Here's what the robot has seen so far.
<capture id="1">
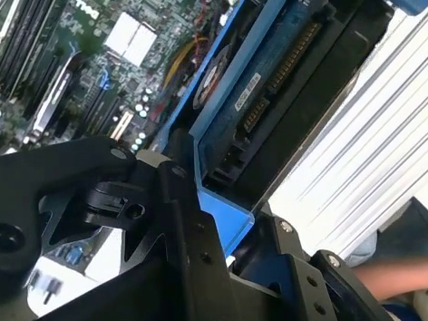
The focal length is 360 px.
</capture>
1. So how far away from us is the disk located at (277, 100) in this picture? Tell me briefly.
I'd say 12.3 centimetres.
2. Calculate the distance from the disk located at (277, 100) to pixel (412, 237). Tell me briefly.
It's about 81.0 centimetres.
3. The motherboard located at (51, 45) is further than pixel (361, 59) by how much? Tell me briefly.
Depth difference is 28.8 centimetres.
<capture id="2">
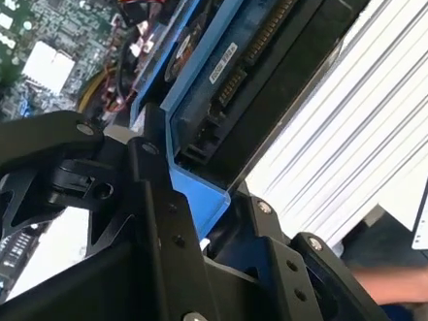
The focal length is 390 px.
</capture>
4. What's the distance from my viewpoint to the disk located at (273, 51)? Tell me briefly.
I'd say 11.8 centimetres.
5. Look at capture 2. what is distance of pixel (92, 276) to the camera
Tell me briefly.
Estimated at 7.2 centimetres.
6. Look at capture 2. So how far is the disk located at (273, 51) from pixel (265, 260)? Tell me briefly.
About 6.2 centimetres, straight-line.
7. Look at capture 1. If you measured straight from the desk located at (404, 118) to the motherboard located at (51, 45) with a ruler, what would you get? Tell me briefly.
Just about 44.7 centimetres.
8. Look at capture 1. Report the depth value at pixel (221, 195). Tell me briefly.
Estimated at 13.1 centimetres.
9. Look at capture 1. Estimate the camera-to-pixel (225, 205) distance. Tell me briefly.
About 11.9 centimetres from the camera.
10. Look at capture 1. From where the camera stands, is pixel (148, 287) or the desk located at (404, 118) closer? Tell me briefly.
Going with pixel (148, 287).
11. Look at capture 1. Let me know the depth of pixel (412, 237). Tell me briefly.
The depth is 79.1 centimetres.
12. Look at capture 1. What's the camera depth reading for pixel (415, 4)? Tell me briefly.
That's 11.0 centimetres.
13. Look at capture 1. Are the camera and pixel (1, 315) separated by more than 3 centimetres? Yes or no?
Yes
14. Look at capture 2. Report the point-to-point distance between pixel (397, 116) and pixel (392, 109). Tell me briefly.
That's roughly 1.3 centimetres.
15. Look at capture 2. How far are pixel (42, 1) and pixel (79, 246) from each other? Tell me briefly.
Approximately 24.9 centimetres.
